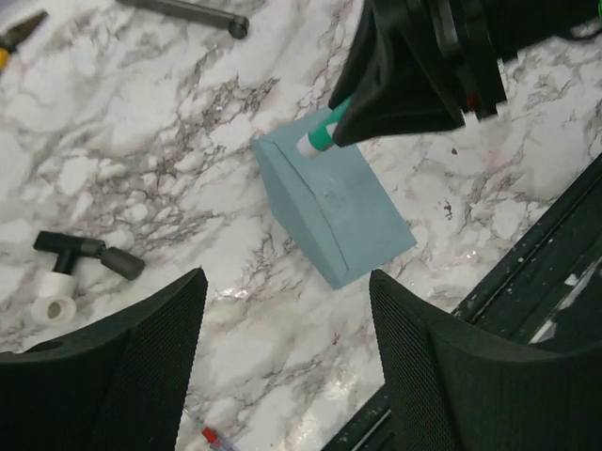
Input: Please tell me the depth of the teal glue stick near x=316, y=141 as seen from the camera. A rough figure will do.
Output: 0.25 m
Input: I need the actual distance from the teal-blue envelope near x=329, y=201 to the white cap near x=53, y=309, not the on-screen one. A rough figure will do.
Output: 0.34 m
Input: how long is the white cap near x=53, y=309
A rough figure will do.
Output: 0.06 m
